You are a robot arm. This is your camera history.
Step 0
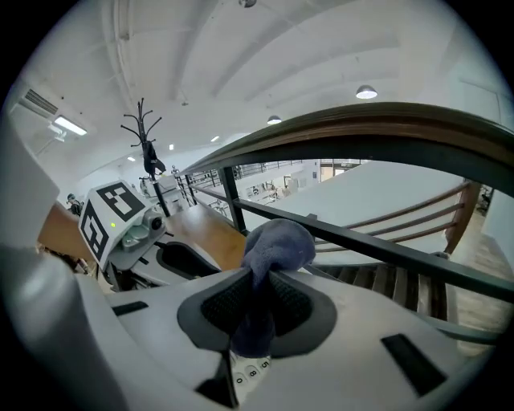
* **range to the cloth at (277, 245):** 4.2 inches
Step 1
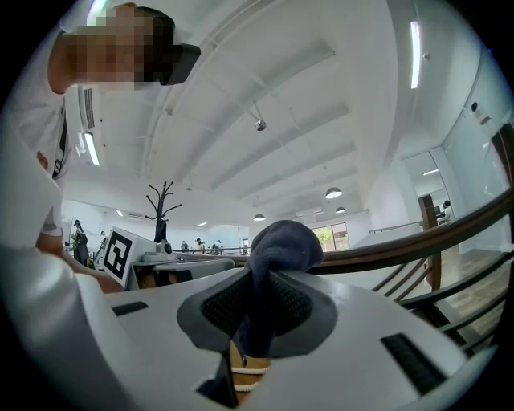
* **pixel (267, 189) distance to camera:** 224.5 inches
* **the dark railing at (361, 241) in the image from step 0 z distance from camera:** 7.6 inches
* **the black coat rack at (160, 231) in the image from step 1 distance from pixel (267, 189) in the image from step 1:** 198.7 inches
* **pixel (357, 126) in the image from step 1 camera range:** 104.0 inches
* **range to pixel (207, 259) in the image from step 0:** 6.6 inches
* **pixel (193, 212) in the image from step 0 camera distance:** 27.5 inches
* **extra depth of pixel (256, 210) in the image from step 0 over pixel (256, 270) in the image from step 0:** 13.6 inches
